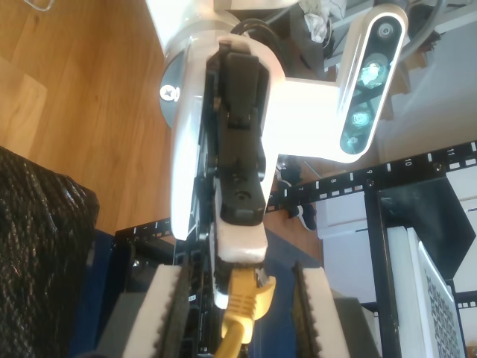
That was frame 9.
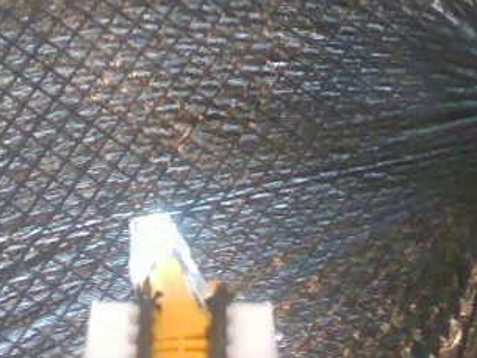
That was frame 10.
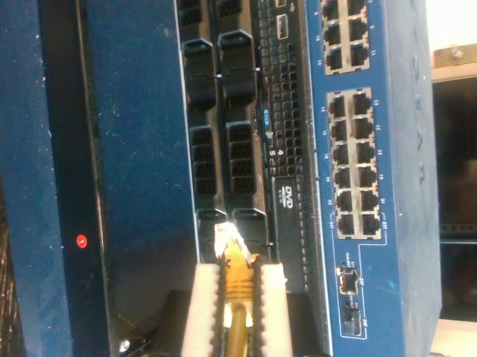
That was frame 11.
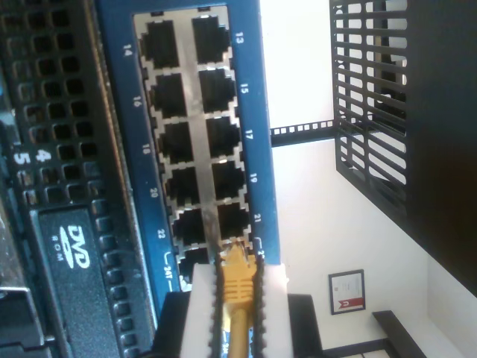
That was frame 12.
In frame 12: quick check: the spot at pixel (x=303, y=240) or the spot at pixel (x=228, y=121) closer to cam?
Depth-wise, of the spot at pixel (x=303, y=240) and the spot at pixel (x=228, y=121), the nearer is the spot at pixel (x=228, y=121).
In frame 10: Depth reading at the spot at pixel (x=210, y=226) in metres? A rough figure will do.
The distance between the lens and the spot at pixel (x=210, y=226) is 0.4 m.
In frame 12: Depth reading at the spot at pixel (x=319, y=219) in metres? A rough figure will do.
The z-distance from the camera to the spot at pixel (x=319, y=219) is 3.0 m.
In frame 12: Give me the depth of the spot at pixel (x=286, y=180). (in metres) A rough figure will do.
The estimated depth of the spot at pixel (x=286, y=180) from the camera is 2.9 m.
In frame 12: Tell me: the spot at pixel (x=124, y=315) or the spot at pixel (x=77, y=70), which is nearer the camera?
Weighing the spot at pixel (x=124, y=315) against the spot at pixel (x=77, y=70) for camera distance, the nearer is the spot at pixel (x=77, y=70).
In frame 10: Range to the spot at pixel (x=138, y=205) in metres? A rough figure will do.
The depth at the spot at pixel (x=138, y=205) is 0.4 m.
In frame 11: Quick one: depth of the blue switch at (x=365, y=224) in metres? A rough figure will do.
Along the camera's viewing axis, the blue switch at (x=365, y=224) is 0.3 m out.
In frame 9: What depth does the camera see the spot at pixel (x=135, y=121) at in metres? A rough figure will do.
From the lens, the spot at pixel (x=135, y=121) is about 2.2 m away.
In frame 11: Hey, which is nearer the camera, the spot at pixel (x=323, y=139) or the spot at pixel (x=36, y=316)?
In the comparison between the spot at pixel (x=323, y=139) and the spot at pixel (x=36, y=316), the closer to the camera is the spot at pixel (x=323, y=139).
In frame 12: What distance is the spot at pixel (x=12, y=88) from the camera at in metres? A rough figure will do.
The distance from the camera to the spot at pixel (x=12, y=88) is 0.1 m.
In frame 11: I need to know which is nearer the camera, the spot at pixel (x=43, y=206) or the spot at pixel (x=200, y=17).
Between the spot at pixel (x=43, y=206) and the spot at pixel (x=200, y=17), the one that comes first in depth is the spot at pixel (x=200, y=17).
